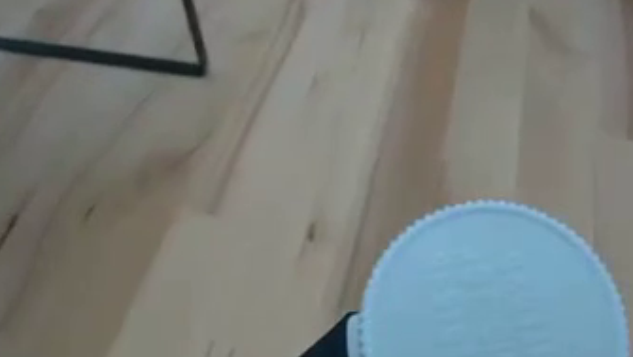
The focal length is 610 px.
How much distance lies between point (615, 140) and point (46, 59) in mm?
366

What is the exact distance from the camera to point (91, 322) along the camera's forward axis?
294 millimetres

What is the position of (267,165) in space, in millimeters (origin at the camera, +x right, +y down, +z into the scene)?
(-27, -7, 355)

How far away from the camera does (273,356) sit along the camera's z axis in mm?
276

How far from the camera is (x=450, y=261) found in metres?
0.06

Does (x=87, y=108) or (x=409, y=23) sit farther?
(x=409, y=23)

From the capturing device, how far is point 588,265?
2.42 inches

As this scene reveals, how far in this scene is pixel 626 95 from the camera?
382 mm

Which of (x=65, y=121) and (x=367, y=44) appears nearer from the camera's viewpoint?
(x=65, y=121)

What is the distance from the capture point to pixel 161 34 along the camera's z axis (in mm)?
439

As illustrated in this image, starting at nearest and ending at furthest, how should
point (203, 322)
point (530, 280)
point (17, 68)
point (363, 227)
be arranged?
point (530, 280)
point (203, 322)
point (363, 227)
point (17, 68)

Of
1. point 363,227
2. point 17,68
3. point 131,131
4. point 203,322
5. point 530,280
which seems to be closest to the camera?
point 530,280

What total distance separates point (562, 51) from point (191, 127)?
0.25m

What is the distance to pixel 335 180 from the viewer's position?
1.131 feet

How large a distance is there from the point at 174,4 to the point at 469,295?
0.44 metres

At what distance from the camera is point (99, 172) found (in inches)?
14.04

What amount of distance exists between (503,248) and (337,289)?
0.24 metres

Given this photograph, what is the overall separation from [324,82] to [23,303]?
0.700 feet

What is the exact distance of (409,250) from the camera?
0.06 metres

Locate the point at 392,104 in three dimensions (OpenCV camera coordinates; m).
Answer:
(0.048, -0.045, 0.385)

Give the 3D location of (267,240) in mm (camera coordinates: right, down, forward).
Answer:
(-25, 33, 320)

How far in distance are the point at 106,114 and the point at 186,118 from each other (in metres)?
0.05

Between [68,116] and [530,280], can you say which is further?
[68,116]
